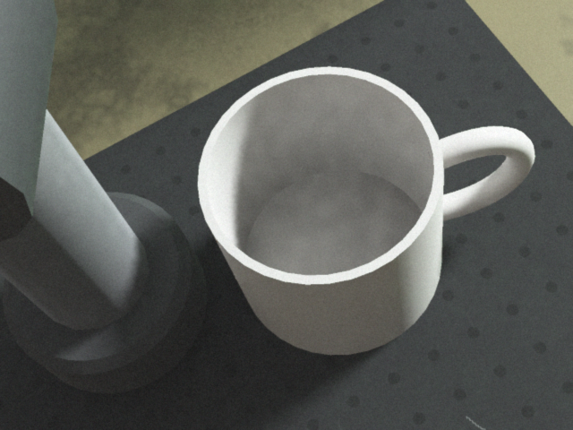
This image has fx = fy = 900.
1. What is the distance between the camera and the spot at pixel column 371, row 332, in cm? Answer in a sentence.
Seen from the camera, the spot at pixel column 371, row 332 lies at a depth of 33 centimetres.
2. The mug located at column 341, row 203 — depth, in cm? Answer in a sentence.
The distance from the camera to the mug located at column 341, row 203 is 38 centimetres.
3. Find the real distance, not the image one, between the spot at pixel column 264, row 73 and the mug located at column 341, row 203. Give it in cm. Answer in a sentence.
The Euclidean distance from the spot at pixel column 264, row 73 to the mug located at column 341, row 203 measures 8 centimetres.
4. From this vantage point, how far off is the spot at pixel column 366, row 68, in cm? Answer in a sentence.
The scene depth at the spot at pixel column 366, row 68 is 41 centimetres.
